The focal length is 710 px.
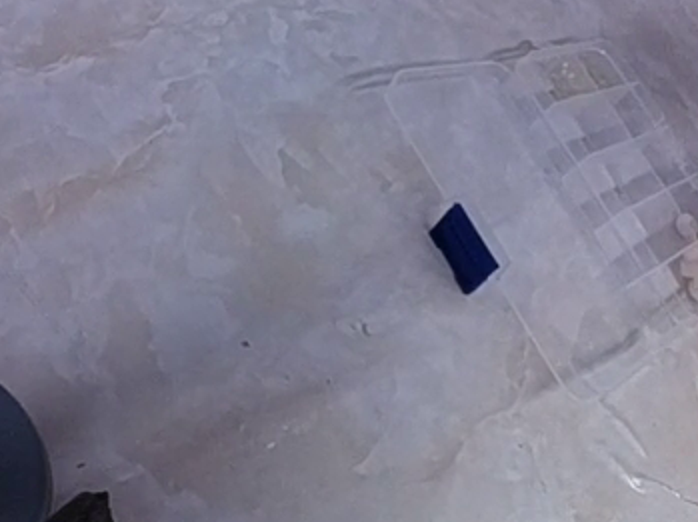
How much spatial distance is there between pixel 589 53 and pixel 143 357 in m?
0.252

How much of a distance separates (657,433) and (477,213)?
10.5cm

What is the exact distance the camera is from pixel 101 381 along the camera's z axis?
0.178 meters

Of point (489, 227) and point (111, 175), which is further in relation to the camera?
point (489, 227)

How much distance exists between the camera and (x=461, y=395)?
0.706 feet

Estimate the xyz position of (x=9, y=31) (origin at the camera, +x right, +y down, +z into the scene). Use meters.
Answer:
(-0.115, -0.073, 0.210)

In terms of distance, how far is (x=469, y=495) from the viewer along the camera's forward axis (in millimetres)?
201

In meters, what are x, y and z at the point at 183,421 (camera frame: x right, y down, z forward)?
(-0.044, 0.043, 0.182)

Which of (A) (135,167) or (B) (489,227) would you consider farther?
(B) (489,227)

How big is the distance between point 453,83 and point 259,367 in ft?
0.472

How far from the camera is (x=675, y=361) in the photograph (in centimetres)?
25.4

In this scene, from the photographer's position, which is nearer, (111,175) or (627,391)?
(111,175)

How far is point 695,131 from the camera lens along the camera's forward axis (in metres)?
0.328

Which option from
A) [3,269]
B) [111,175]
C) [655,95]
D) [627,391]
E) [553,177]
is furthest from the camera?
[655,95]

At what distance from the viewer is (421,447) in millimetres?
203

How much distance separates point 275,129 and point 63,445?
122mm

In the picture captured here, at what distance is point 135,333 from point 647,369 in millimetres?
180

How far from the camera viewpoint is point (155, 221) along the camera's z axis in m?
0.203

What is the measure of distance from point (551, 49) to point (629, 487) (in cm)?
19.8

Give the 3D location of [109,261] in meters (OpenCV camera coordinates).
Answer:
(-0.068, 0.001, 0.193)

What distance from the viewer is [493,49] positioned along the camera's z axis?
0.962ft

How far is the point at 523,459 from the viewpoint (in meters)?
0.213

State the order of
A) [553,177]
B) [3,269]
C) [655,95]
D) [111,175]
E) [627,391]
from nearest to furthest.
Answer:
[3,269] < [111,175] < [627,391] < [553,177] < [655,95]
